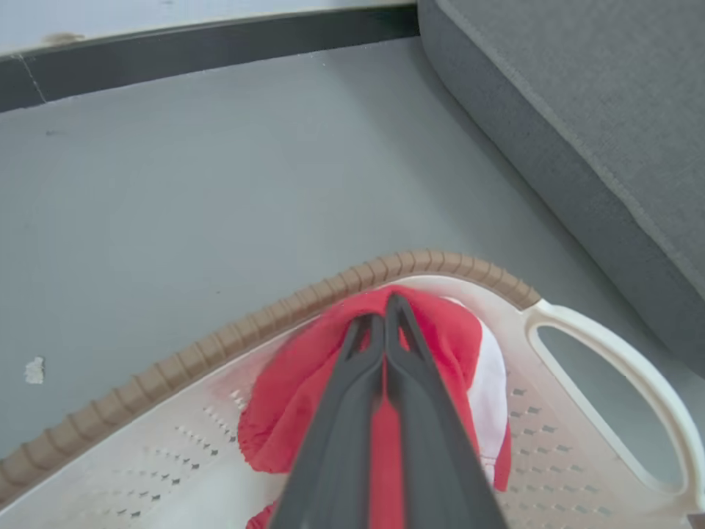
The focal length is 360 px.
Query: Is the spot at pixel (680, 93) located more distant from the camera compared to the spot at pixel (662, 458)?
Result: no
Query: Where along the depth axis is the spot at pixel (277, 267), counting from the camera?
Result: 29.6 centimeters
Query: how far is it the spot at pixel (666, 237) to the spot at pixel (680, 93)
Result: 10.3 centimeters
Query: Is the spot at pixel (178, 325) less than 50 centimeters out from the lens?
Result: yes
Query: I'm trying to tell which is farther from the camera, the spot at pixel (636, 306) or the spot at pixel (666, 237).
Result: the spot at pixel (636, 306)
